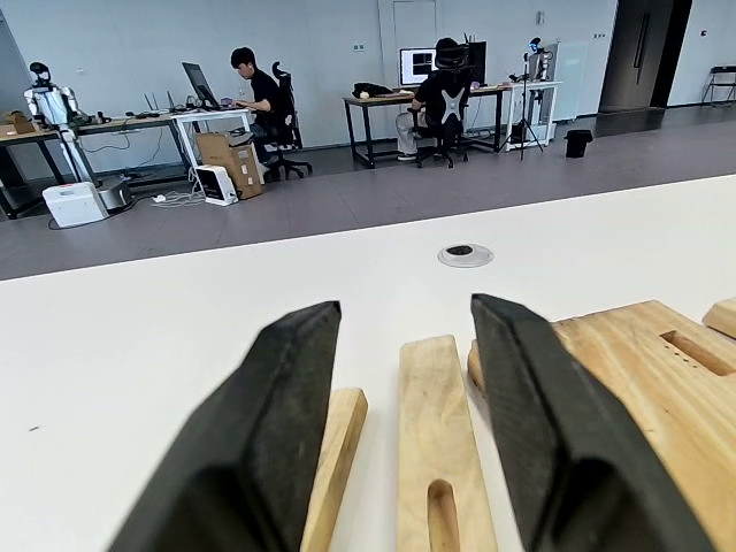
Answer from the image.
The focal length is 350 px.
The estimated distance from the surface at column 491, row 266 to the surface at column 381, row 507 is 27.2 cm.
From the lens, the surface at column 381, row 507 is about 15.9 cm away.
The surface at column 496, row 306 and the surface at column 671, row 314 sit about 20.1 cm from each other.
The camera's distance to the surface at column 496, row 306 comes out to 8.2 cm.
